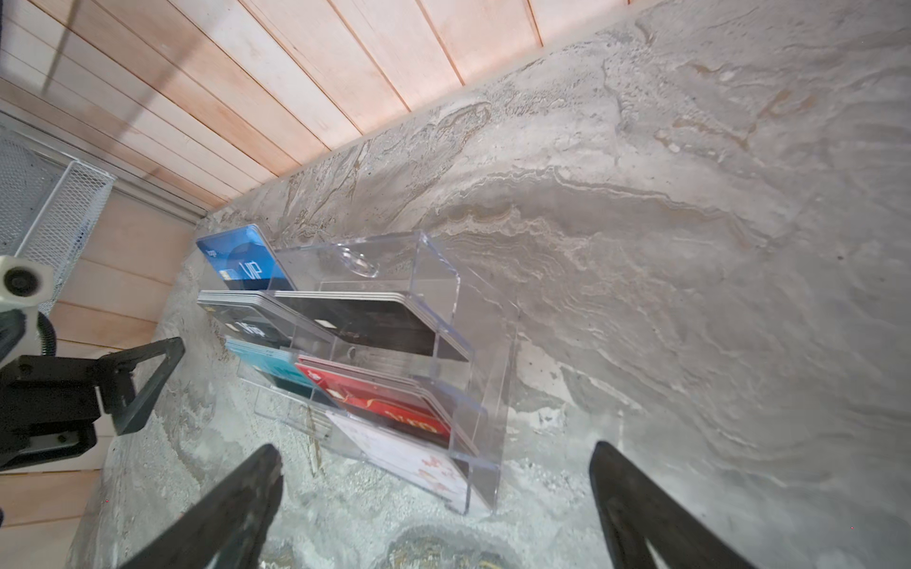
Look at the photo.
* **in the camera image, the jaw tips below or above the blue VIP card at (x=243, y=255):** below
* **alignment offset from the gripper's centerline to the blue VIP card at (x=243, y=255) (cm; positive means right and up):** -10.9, 1.5
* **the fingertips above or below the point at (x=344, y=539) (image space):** above
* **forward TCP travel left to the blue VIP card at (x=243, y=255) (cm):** 11.3
